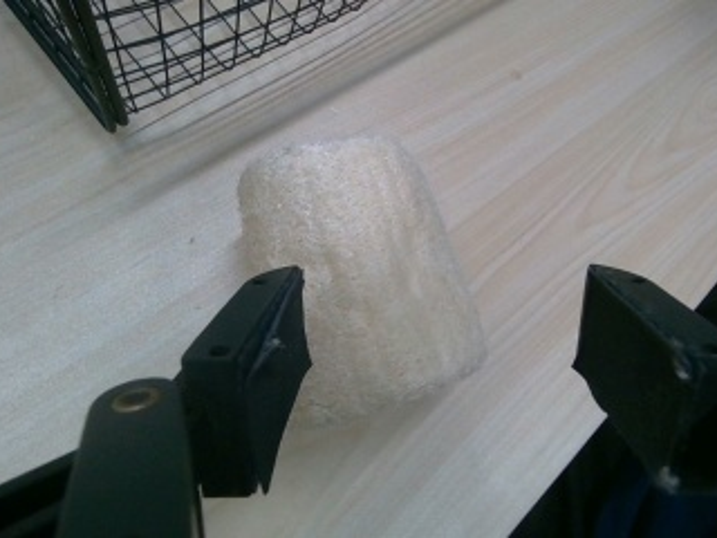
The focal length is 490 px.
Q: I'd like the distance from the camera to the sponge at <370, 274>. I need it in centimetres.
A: 12.7 centimetres.
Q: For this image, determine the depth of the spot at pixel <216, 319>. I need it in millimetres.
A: 80 millimetres.
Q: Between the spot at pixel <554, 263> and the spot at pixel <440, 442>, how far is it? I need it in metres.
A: 0.097 metres.
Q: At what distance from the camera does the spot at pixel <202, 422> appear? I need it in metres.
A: 0.070 metres.
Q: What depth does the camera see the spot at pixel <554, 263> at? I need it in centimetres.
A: 21.7 centimetres.
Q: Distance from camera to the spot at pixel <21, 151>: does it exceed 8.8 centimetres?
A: Yes.
